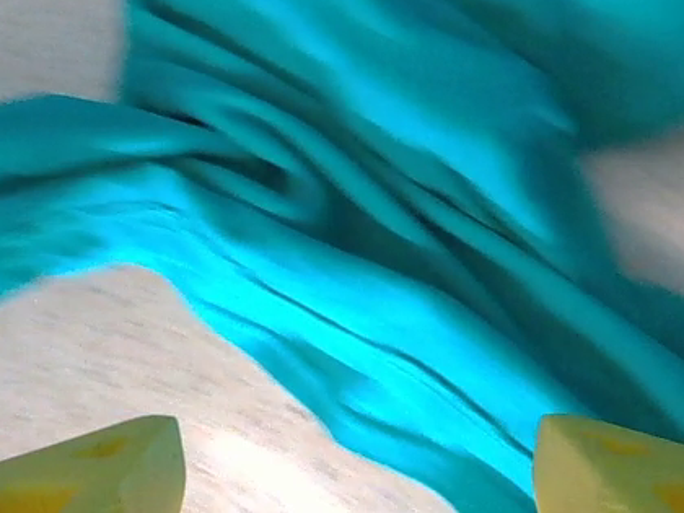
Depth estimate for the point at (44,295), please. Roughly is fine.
32 centimeters.
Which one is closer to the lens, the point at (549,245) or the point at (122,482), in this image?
The point at (122,482).
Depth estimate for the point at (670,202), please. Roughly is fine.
20 centimeters.
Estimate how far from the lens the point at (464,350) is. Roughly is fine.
17 centimeters.
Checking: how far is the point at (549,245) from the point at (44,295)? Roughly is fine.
25 centimeters.
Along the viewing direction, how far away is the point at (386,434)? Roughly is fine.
23 centimeters.
